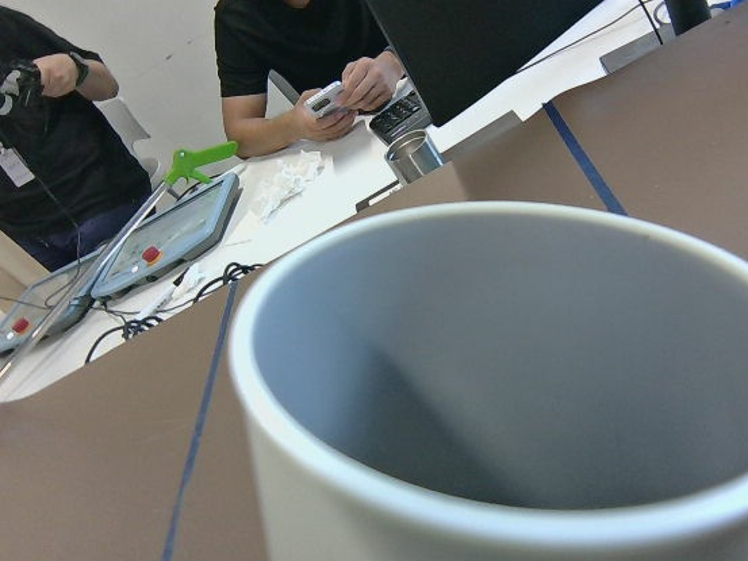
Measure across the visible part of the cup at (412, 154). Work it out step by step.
Actual span ~ 5.5 cm
Edge pixels: (391, 167), (433, 143)
Span in pixels = sqrt((433 - 391)**2 + (167 - 143)**2) = 48 px
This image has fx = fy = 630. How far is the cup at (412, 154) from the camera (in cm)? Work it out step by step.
Distance from the camera = focal length * actual span / span in pixels = 630 * 5.5 / 48 = 72.2 cm
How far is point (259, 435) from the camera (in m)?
0.078
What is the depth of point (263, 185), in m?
1.176
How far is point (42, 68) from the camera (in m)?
1.502
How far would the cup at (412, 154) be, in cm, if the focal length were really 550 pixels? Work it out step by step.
Distance from the camera = focal length * actual span / span in pixels = 550 * 5.5 / 48 = 63.0 cm
